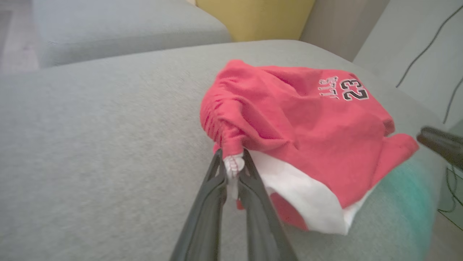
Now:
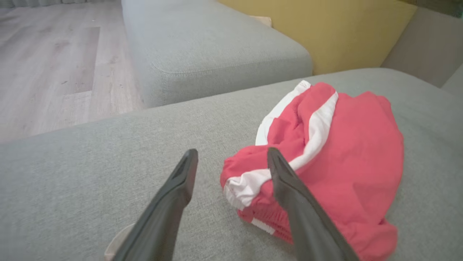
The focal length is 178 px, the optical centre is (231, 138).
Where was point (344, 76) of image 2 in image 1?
[243, 42]
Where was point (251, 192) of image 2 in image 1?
moved
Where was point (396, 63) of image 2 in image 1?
[310, 38]
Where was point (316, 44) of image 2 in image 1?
[234, 19]
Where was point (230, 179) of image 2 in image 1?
moved
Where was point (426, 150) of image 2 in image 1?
hidden
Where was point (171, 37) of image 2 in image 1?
[69, 8]
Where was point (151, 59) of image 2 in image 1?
[41, 31]
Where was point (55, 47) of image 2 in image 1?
out of view
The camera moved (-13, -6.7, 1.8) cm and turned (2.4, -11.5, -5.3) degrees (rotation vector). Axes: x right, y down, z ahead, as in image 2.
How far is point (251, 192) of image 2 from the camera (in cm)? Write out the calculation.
Match in image 1: it moved, so can't triangulate
Depth by eye ≈ 11.4 cm
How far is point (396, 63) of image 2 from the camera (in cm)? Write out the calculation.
Match in image 1: (310, 38)
Lens distortion: too large to triangulate
Depth by eye ≈ 68.1 cm
